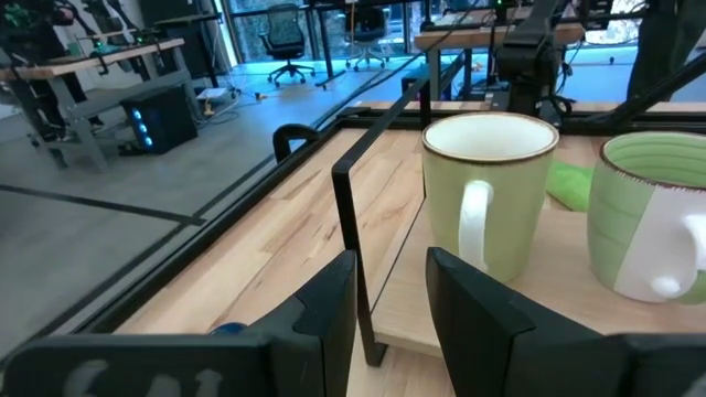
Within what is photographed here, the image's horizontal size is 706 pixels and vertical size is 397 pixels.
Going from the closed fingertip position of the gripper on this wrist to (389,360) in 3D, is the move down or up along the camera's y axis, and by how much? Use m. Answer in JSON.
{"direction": "down", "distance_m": 0.113}

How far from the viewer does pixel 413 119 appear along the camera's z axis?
0.743m

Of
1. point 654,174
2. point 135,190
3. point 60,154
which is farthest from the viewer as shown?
point 60,154

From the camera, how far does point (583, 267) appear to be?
300mm

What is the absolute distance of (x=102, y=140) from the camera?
3.313 meters

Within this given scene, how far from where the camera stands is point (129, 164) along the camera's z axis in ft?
10.184

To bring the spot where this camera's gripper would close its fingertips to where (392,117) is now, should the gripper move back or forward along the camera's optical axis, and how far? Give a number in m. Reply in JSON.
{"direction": "forward", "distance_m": 0.161}

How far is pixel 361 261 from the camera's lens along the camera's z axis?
232mm

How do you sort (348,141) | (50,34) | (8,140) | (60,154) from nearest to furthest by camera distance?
(348,141) → (50,34) → (60,154) → (8,140)

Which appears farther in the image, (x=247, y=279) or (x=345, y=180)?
(x=247, y=279)

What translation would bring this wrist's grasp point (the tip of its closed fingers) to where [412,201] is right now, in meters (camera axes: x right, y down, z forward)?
(0.068, -0.021, 0.394)

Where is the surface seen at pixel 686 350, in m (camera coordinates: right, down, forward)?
(0.032, 0.014, 0.035)

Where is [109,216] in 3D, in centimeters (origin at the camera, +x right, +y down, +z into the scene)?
(-163.9, 9.5, 235.1)

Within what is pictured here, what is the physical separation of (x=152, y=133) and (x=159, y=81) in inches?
22.68

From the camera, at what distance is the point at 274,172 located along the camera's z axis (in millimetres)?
606

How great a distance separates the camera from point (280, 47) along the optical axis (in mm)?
4940

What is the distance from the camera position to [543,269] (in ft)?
0.996

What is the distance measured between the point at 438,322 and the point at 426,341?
178mm

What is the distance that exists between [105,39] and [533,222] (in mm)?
3941

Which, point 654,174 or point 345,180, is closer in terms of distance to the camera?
point 345,180

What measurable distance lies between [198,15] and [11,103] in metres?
1.991

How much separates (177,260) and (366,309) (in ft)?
0.925

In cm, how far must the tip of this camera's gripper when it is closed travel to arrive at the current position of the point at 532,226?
20.0

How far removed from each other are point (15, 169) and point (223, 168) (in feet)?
7.224

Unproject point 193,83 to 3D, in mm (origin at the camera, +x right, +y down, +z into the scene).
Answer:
(-2049, -1498, 4464)

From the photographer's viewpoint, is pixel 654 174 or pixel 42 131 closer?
pixel 654 174

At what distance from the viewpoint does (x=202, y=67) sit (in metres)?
4.543
